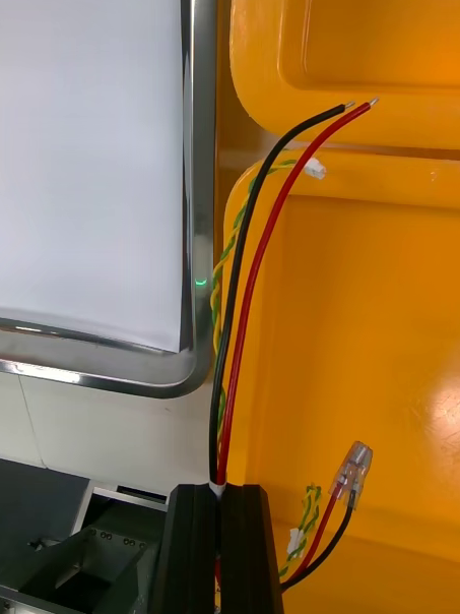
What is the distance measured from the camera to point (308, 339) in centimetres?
24.0

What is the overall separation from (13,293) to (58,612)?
31.7cm

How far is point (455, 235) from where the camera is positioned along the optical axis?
0.197m

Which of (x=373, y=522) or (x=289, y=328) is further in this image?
(x=373, y=522)

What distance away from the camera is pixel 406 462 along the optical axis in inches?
10.48

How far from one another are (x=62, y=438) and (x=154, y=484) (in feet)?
0.287

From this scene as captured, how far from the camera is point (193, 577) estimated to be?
81 mm

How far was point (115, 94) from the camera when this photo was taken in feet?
0.646

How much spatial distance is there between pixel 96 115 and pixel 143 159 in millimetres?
32

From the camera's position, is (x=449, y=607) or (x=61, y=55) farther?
(x=449, y=607)

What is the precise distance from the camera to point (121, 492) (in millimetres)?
609

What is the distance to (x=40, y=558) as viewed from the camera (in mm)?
461

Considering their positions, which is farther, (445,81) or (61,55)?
(61,55)

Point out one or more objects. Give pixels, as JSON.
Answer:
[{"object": "twisted yellow-green wire", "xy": [227, 251]}, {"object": "clear connector", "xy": [349, 471]}]

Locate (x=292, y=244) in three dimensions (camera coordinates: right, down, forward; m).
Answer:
(0.034, -0.034, 0.217)

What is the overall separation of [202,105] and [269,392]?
0.576 feet

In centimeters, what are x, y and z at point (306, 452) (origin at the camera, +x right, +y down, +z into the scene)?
(5.3, 10.2, 28.1)

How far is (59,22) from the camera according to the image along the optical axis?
0.186m
